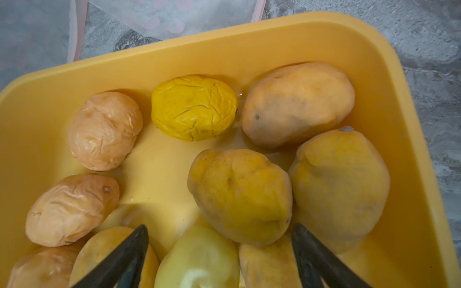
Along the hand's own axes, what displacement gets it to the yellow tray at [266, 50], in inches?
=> right by 1.5 / up by 3.6 / forward by 3.6
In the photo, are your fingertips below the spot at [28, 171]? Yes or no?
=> yes
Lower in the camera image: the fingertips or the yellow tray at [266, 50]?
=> the fingertips
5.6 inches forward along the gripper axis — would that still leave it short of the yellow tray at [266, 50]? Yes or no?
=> no
